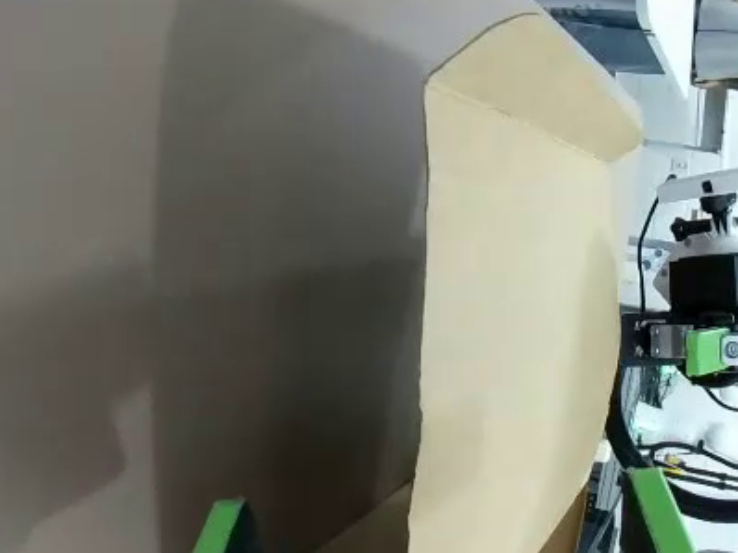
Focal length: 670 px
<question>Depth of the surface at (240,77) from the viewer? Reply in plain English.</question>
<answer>Looks like 197 mm.</answer>
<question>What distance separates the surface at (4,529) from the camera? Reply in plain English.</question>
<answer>About 145 mm.</answer>
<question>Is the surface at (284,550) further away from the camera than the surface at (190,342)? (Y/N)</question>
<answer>Y</answer>
